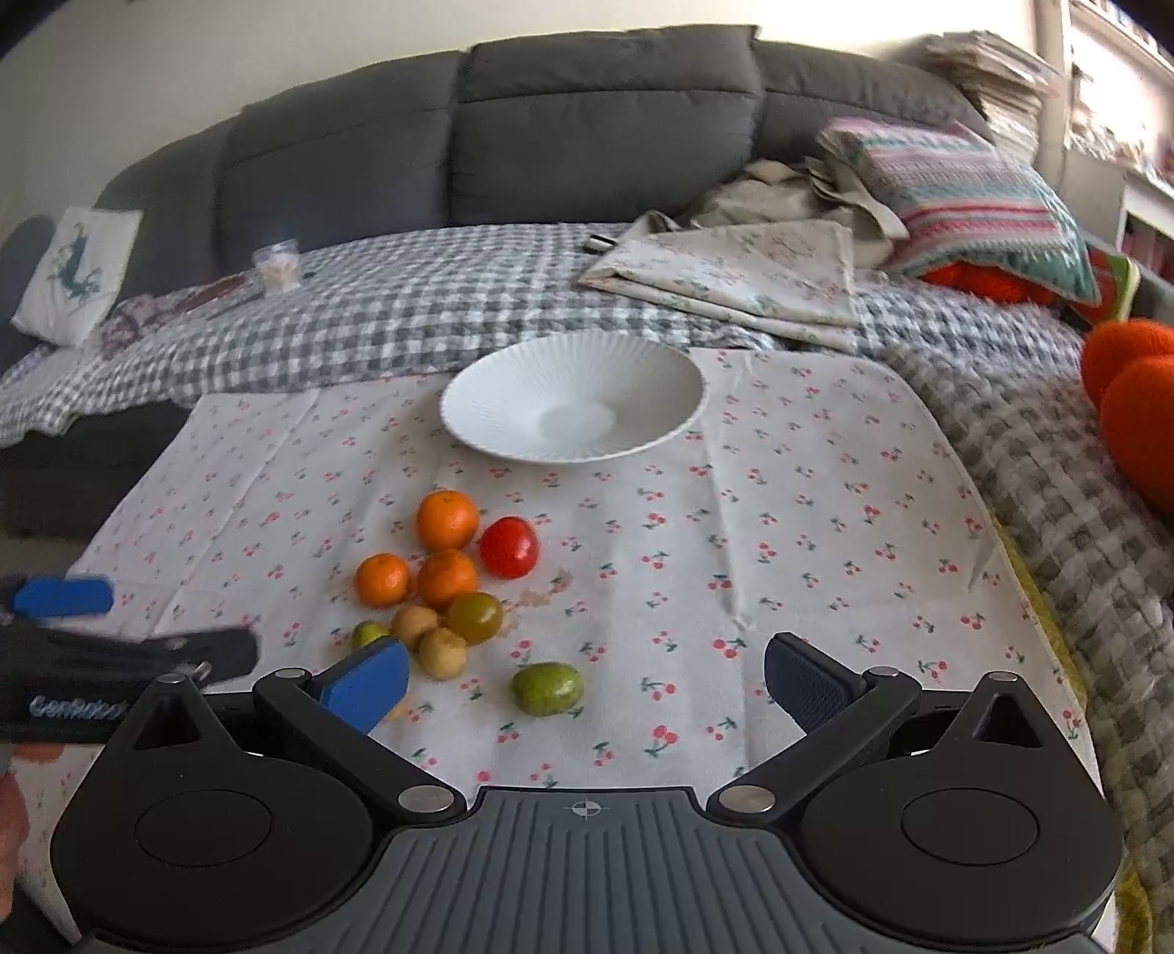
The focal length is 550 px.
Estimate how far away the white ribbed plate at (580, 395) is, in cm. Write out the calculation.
True span: about 21.6 cm
Edges: (440, 410), (706, 385)
Span in pixels = sqrt((706 - 440)^2 + (410 - 385)^2) = 267 px
Depth = focal length * true span / span in pixels = 550 * 21.6 / 267 = 44.5 cm
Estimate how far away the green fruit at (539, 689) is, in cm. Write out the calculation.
True span: about 3.5 cm
Edges: (511, 694), (582, 683)
Span in pixels = sqrt((582 - 511)^2 + (694 - 683)^2) = 72 px
Depth = focal length * true span / span in pixels = 550 * 3.5 / 72 = 26.7 cm
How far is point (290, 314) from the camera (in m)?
0.584
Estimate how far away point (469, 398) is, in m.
0.455
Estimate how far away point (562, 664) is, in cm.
26.6
